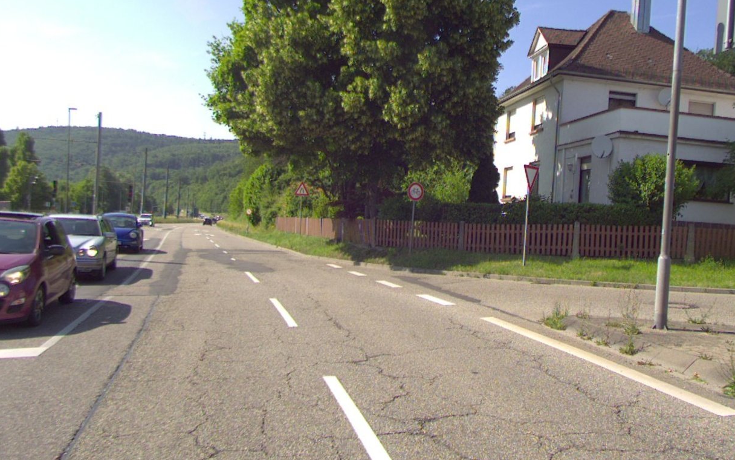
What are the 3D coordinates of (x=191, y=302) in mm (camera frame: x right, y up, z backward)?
(-3089, -1234, -10812)

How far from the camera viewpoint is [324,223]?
94.8ft

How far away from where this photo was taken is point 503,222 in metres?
18.8

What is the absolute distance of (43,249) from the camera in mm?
8834

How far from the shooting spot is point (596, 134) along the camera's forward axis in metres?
22.8

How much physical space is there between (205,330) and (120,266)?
1060cm

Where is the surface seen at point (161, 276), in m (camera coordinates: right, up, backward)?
(-5.16, -1.13, -15.46)

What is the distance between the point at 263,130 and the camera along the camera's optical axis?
64.1 ft

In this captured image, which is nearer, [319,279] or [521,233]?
[319,279]

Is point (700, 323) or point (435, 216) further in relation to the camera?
point (435, 216)

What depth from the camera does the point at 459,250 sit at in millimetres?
19034

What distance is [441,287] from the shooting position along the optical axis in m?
13.4

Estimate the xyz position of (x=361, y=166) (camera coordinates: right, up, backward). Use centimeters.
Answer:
(-18, 211, -2092)

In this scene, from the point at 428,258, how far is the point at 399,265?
3.64 feet

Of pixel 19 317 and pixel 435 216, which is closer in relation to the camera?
pixel 19 317

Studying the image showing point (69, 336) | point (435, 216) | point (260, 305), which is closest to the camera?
point (69, 336)

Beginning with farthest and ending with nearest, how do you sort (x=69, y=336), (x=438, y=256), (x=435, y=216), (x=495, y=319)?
(x=435, y=216) → (x=438, y=256) → (x=495, y=319) → (x=69, y=336)

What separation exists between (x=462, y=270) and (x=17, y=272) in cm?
1139

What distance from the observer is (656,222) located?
1740 cm

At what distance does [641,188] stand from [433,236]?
6620 millimetres

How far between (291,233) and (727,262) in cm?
2431

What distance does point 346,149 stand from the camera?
21.9 meters

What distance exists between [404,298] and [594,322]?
434 cm
